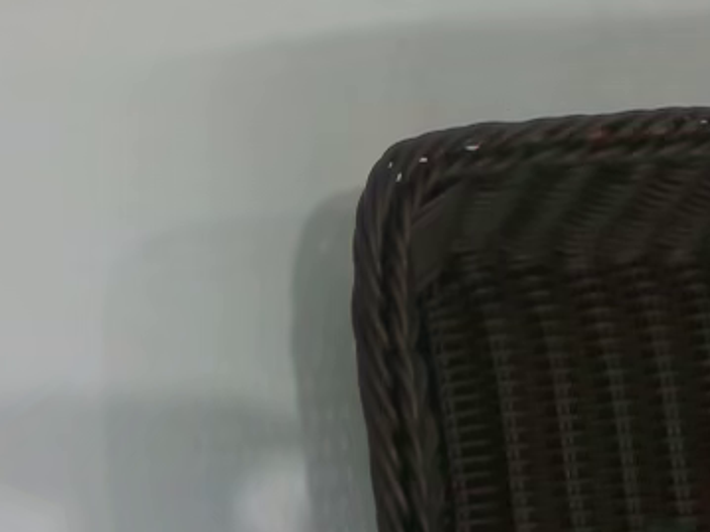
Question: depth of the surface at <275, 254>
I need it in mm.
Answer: Maybe 450 millimetres.

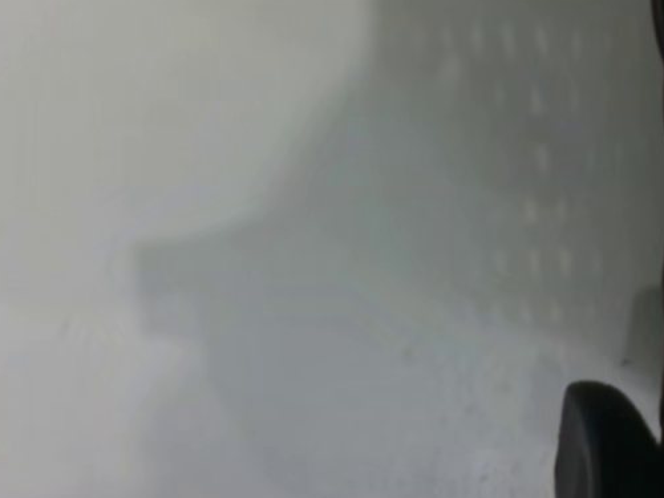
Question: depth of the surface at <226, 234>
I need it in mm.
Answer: Maybe 174 millimetres.

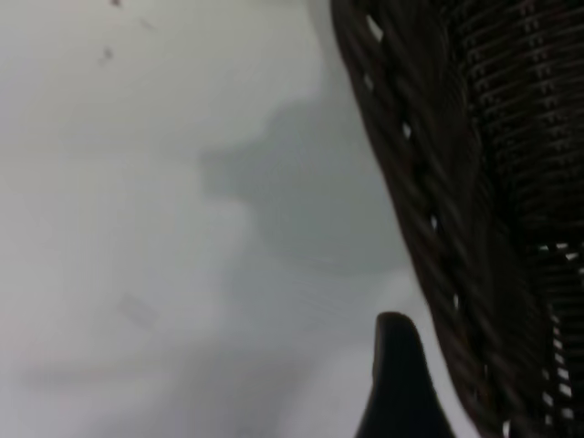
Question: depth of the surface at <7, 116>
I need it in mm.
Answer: Maybe 244 millimetres.

